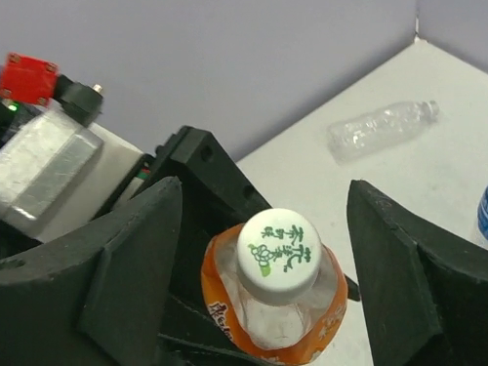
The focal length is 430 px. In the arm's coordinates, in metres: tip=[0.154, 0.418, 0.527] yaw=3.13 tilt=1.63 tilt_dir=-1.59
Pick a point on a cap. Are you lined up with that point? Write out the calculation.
Cap: pixel (278, 239)
Spot straight below the gripper: below the image
Error right in the image ≈ 0.003 m
Error up in the image ≈ -0.017 m, ignoring height (the point only appears above the landing spot because of the viewpoint)
Image right, in the arm's axes = (cos(yaw), sin(yaw)) = (cos(3.13), sin(3.13)) = (-1.000, 0.012)
Image up, in the arm's axes = (-sin(yaw), cos(yaw)) = (-0.012, -1.000)
Move = error right × image right + error up × image up = 0.003 × (-1.000, 0.012) + (-0.017) × (-0.012, -1.000) = (-0.003, 0.017) m
Goal = tip + move = (0.154, 0.418) + (-0.003, 0.017) = (0.151, 0.435) m
Length of the move = √((-0.003)² + 0.017²) = 0.017 m
Lined up (within 0.02 m)? 0.017 < 0.02, so yes
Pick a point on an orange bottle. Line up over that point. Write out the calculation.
Orange bottle: pixel (272, 278)
Spot straight below the gripper: below the image
Error right in the image ≈ 0.000 m
Error up in the image ≈ -0.029 m, ignoring height (the point only appears above the landing spot because of the viewpoint)
Image right, in the arm's axes = (cos(yaw), sin(yaw)) = (cos(3.13), sin(3.13)) = (-1.000, 0.012)
Image up, in the arm's axes = (-sin(yaw), cos(yaw)) = (-0.012, -1.000)
Move = error right × image right + error up × image up = 0.000 × (-1.000, 0.012) + (-0.029) × (-0.012, -1.000) = (0.000, 0.029) m
Goal = tip + move = (0.154, 0.418) + (0.000, 0.029) = (0.154, 0.447) m
Length of the move = √(0.000² + 0.029²) = 0.029 m
Already lined up (within 0.02 m)? 0.029 ≥ 0.02, so no
